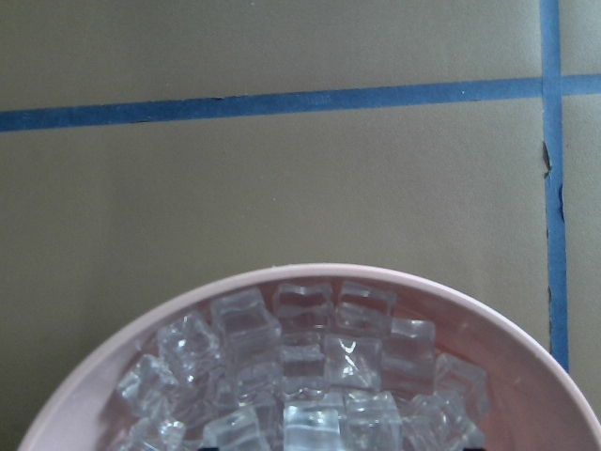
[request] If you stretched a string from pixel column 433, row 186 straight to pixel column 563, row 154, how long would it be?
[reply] 2.8 inches
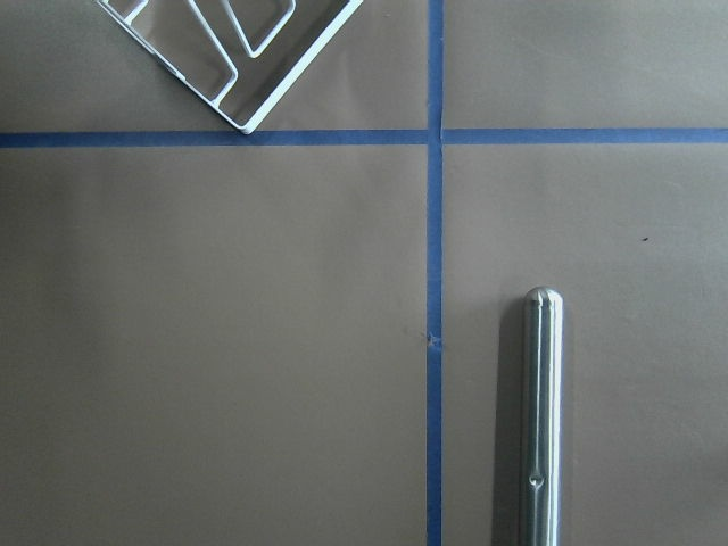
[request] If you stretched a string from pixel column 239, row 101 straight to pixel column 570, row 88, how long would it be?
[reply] 8.4 inches
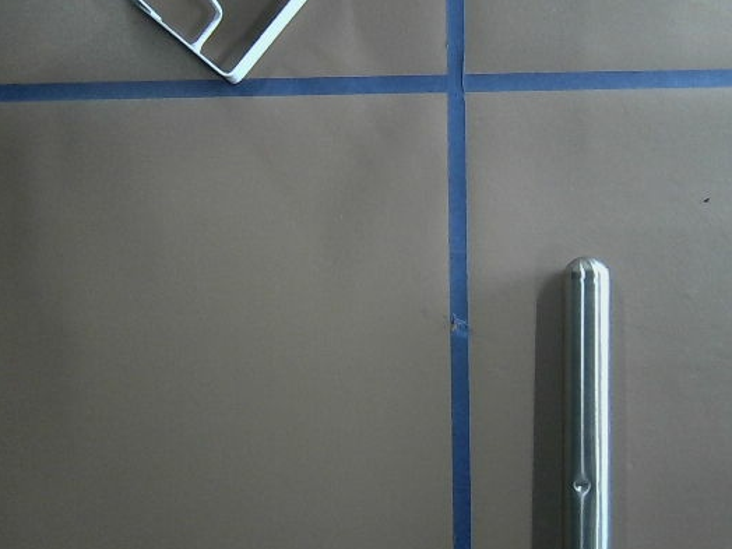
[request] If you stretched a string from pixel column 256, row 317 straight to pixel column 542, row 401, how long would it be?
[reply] 6.5 inches
